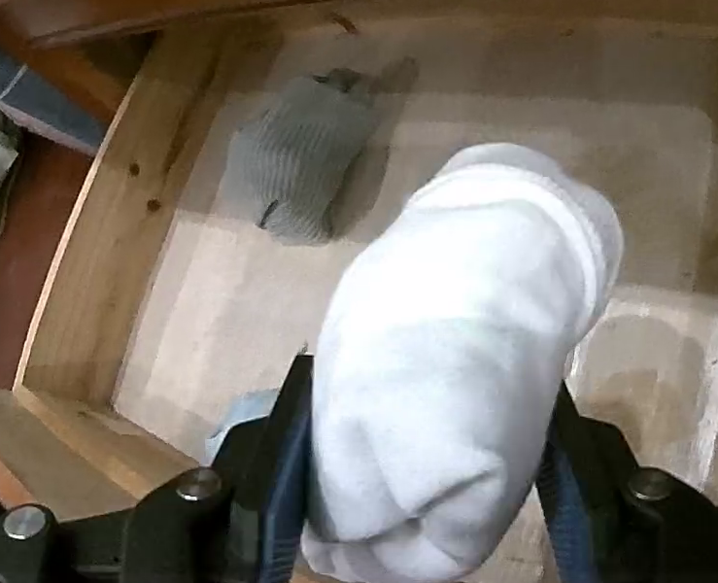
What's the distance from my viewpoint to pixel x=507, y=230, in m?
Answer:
Approx. 0.104 meters.
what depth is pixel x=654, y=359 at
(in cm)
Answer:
Approx. 22.2 centimeters.
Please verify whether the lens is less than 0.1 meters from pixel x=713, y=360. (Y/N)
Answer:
N.
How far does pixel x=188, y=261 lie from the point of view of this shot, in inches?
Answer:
Approx. 14.5 inches.
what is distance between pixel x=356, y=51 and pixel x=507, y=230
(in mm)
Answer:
Approx. 284 millimeters.
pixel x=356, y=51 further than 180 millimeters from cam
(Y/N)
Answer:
Y.
